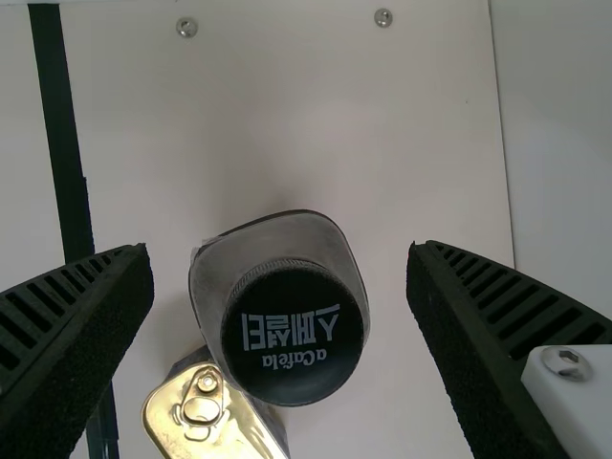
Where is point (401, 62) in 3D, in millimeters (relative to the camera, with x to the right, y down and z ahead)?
(69, -122, 275)

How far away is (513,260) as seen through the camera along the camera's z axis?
28.9 cm

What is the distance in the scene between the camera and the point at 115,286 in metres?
0.093

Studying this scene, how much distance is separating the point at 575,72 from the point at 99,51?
0.299 m

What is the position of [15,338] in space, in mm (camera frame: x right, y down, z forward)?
(-57, 22, 73)

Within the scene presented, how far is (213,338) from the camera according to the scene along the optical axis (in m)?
0.133

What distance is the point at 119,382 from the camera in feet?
0.827

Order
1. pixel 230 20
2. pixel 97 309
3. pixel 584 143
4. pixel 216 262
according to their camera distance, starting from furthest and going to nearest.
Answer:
pixel 230 20 > pixel 584 143 > pixel 216 262 > pixel 97 309

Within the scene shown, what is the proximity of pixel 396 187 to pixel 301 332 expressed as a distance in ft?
0.639

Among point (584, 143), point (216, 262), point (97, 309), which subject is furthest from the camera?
point (584, 143)

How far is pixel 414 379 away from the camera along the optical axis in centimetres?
27.9

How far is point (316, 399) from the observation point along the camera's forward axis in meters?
0.104

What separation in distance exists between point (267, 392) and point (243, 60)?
0.749 feet

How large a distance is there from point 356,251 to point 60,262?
0.658 feet

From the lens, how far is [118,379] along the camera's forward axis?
25.2cm

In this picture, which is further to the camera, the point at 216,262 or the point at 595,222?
the point at 595,222

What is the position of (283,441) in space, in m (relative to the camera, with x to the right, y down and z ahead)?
(-0.015, 0.135, 0.237)

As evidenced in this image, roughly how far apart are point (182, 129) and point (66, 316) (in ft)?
0.652

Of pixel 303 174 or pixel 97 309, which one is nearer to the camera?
pixel 97 309

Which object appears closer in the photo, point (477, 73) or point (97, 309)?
point (97, 309)

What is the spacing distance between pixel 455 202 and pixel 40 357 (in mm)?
271

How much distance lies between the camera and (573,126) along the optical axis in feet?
0.743

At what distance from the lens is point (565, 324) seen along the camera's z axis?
0.246 ft
